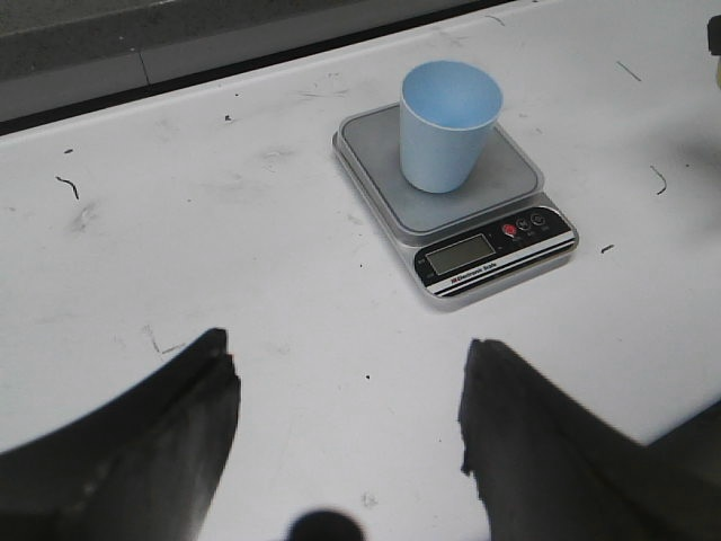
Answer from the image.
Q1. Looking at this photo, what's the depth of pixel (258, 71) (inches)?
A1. ~23.4 in.

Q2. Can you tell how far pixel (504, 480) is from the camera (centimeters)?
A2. ~9.8 cm.

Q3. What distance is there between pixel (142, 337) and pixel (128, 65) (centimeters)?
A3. ~27.6 cm.

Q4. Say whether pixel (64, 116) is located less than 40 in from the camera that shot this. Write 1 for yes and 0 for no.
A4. 1

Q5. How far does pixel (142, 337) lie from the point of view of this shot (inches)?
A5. ~16.1 in.

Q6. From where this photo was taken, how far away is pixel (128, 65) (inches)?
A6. ~21.0 in.

